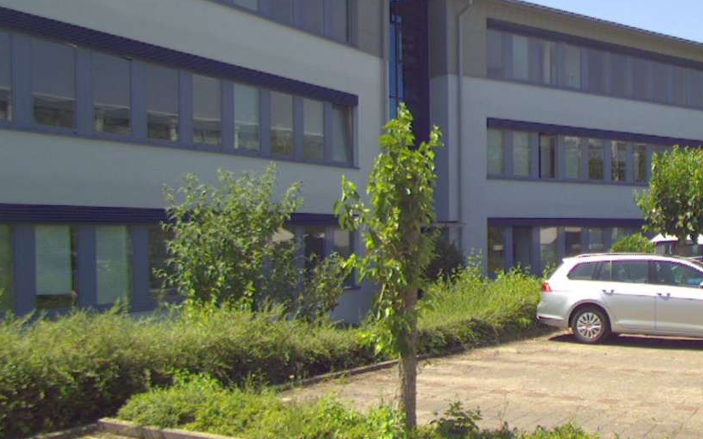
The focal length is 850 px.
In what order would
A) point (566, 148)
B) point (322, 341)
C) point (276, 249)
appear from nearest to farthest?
1. point (322, 341)
2. point (276, 249)
3. point (566, 148)

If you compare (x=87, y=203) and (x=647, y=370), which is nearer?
(x=647, y=370)

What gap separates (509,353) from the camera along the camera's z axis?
11910 millimetres

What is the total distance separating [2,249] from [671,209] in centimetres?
1191

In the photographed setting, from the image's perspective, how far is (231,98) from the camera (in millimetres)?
20064

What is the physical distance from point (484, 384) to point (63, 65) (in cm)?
1091

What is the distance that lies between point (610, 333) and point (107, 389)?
9707 millimetres

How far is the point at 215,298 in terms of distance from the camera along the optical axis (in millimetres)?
9665

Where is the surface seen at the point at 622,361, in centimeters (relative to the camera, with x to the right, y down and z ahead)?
(366, 185, 1097)

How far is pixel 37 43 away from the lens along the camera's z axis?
53.6 ft

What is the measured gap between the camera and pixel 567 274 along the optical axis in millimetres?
13772

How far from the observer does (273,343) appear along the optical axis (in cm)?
924

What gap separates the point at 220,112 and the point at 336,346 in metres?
10.8

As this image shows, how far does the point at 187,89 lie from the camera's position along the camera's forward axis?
62.5 feet

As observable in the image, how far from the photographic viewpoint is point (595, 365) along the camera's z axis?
10.6 metres

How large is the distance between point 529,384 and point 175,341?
12.4 ft

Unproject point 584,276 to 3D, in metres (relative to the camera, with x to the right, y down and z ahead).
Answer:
(3.84, 0.91, 13.55)

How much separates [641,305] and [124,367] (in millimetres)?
8533

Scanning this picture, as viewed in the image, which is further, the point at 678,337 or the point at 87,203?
the point at 87,203

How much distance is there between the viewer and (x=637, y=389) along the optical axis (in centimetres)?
859

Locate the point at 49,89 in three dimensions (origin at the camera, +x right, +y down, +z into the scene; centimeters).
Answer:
(-533, -222, 1640)

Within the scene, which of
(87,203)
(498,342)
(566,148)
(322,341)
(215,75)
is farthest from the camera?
(566,148)

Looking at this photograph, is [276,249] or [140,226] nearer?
[276,249]
